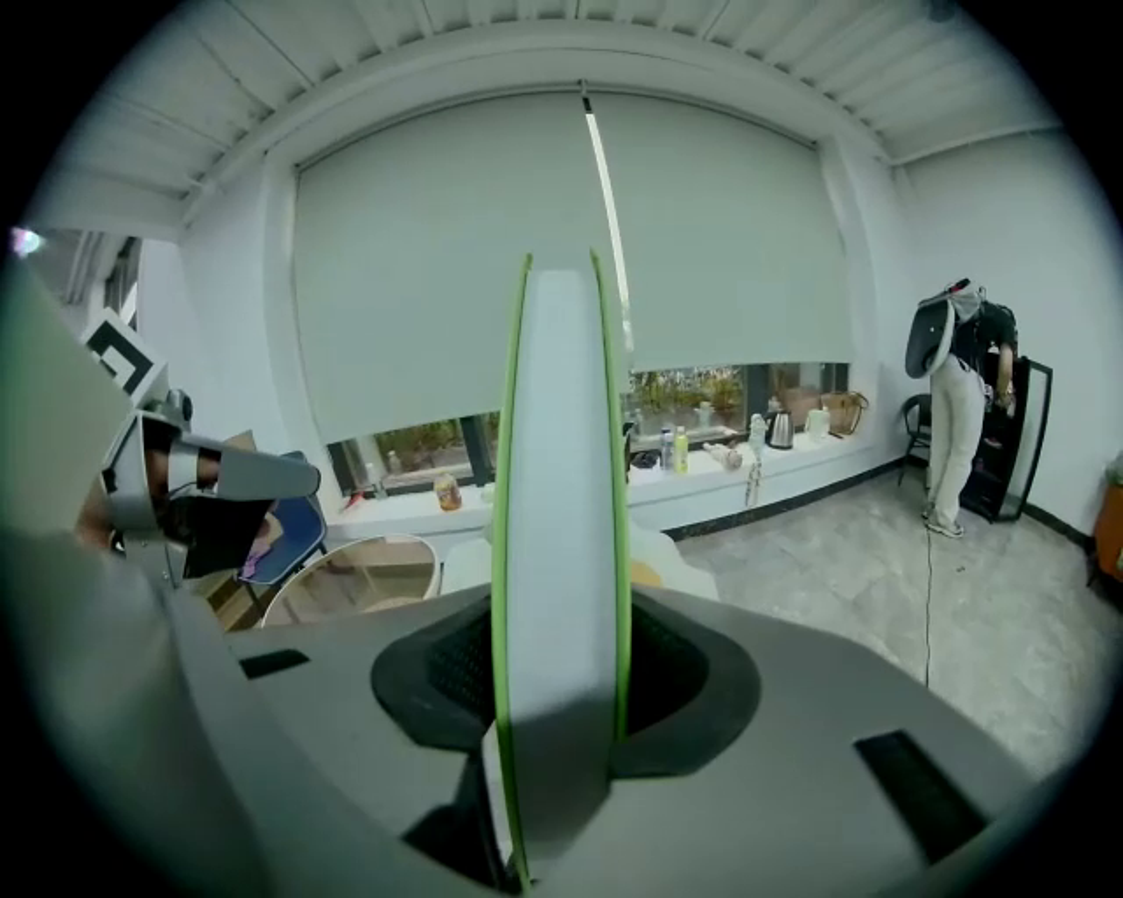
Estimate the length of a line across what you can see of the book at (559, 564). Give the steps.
Physical size ≈ 3.9 cm
Edges: (493, 564), (627, 564)
Apparent size = 627 - 493 = 134 px
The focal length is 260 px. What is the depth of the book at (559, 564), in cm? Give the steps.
Distance from the camera = focal length * physical size / apparent size = 260 * 3.9 / 134 = 7.6 cm
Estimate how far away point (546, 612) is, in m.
0.071
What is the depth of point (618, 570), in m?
0.074
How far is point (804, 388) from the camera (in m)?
1.453
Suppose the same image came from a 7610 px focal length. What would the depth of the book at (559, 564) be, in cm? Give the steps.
Distance from the camera = focal length * physical size / apparent size = 7610 * 3.9 / 134 = 221.5 cm
